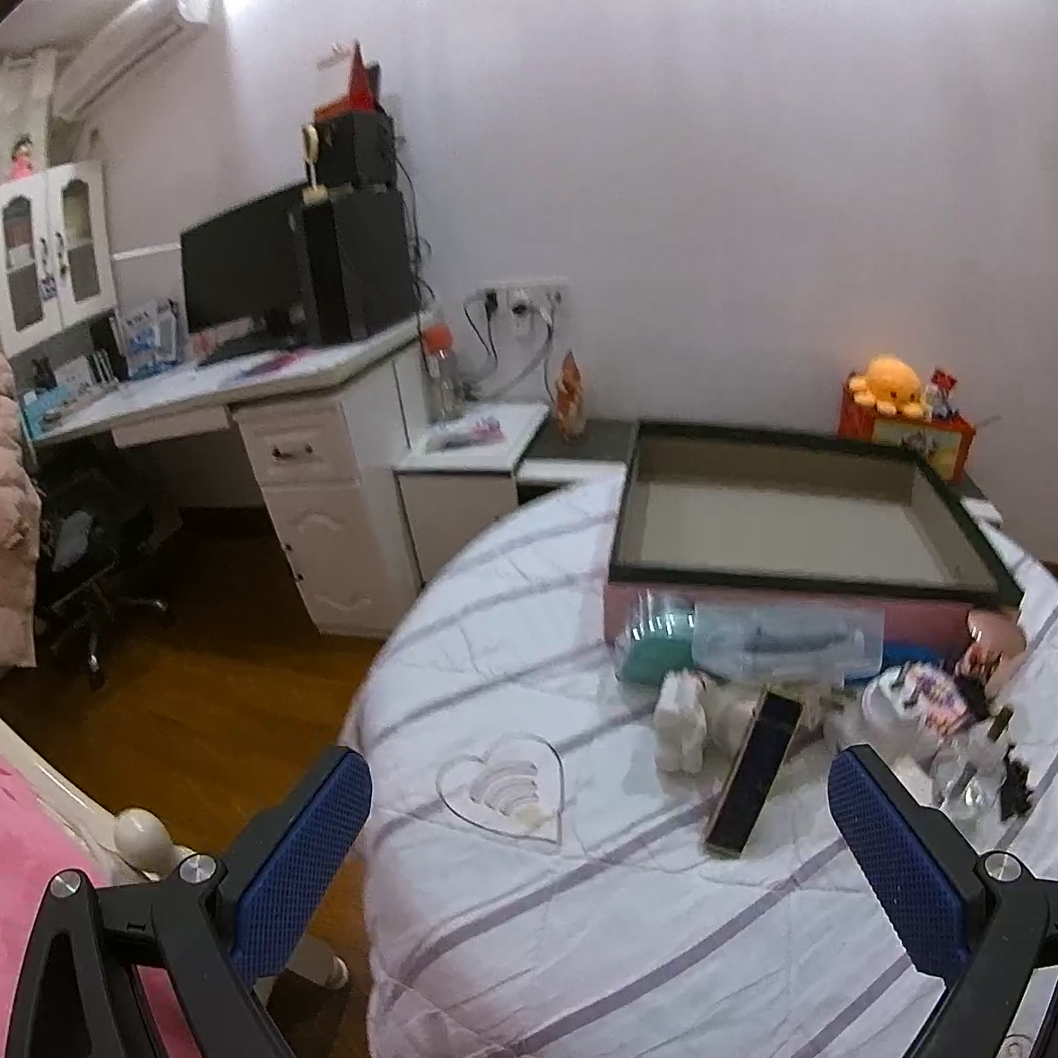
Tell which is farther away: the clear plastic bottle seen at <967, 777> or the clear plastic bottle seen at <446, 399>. clear plastic bottle seen at <446, 399>
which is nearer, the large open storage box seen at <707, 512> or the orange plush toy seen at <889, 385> large open storage box
